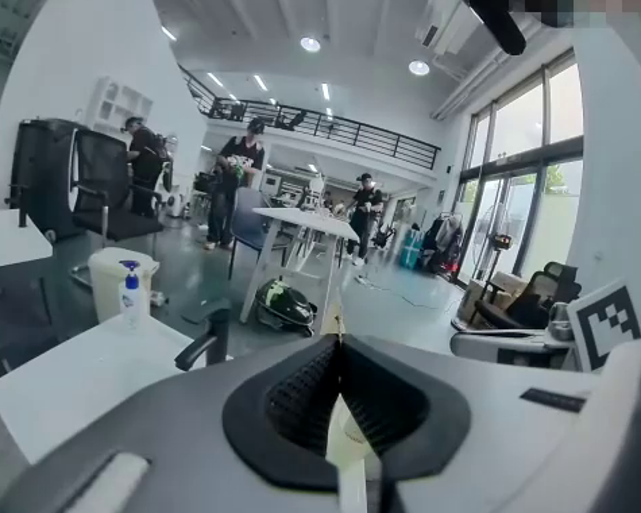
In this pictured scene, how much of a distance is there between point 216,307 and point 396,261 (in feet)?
15.095

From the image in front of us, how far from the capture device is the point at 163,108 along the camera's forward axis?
252.5 centimetres

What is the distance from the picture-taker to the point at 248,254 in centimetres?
251.4

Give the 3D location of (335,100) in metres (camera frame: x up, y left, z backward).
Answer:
(4.468, -0.379, -4.863)

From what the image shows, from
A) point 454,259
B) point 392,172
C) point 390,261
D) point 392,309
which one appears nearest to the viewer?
point 392,309

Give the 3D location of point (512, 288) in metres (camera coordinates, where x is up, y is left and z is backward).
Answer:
(-0.452, -2.344, -1.925)

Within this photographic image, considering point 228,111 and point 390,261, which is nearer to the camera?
point 390,261

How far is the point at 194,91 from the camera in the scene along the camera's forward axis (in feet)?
14.256

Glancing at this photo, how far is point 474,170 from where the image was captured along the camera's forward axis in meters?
3.573

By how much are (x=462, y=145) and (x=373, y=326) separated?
197.74 inches

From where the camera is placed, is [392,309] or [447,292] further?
[447,292]

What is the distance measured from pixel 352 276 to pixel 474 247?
2666mm

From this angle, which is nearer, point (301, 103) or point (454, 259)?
point (454, 259)

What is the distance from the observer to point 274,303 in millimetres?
1269

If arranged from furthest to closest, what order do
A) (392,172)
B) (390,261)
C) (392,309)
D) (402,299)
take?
(392,172) → (390,261) → (402,299) → (392,309)

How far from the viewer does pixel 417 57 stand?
10.936ft

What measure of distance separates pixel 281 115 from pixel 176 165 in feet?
11.564

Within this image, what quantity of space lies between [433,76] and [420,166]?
2.591 metres

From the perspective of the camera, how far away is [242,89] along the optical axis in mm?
5514

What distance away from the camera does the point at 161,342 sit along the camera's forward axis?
37.6 centimetres

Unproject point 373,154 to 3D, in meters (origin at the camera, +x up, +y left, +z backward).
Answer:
(2.756, -1.414, -4.979)

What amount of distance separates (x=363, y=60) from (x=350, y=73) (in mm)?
544

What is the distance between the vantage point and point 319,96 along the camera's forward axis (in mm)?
4994
